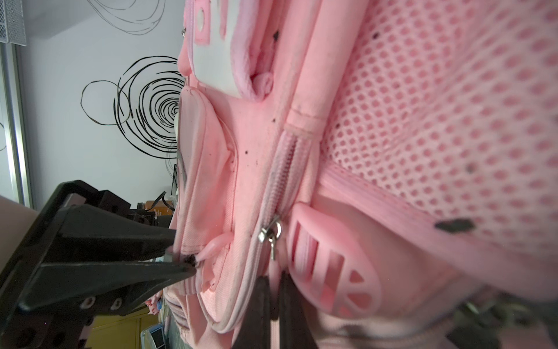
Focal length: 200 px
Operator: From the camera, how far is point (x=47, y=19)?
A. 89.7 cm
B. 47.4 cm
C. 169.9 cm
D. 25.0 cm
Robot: B
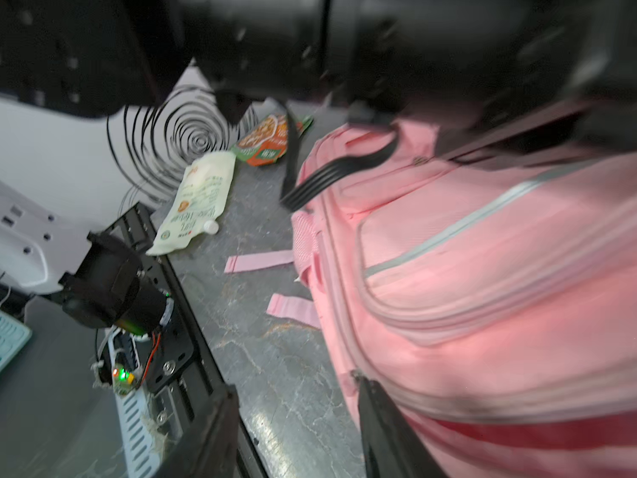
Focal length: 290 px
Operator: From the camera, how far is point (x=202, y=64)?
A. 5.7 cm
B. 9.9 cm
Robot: B
